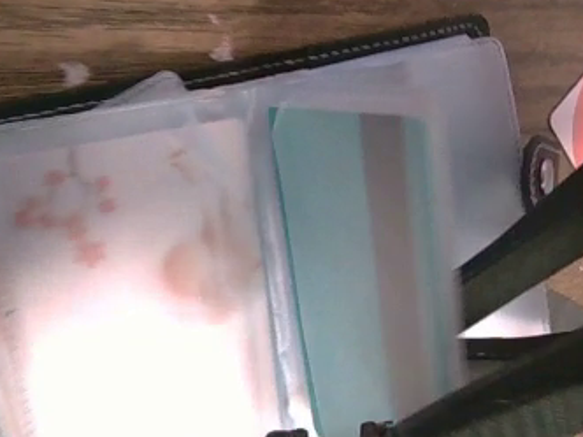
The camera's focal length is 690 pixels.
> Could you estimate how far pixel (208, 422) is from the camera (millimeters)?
153
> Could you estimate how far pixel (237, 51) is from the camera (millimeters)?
161
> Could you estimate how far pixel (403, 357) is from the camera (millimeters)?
129
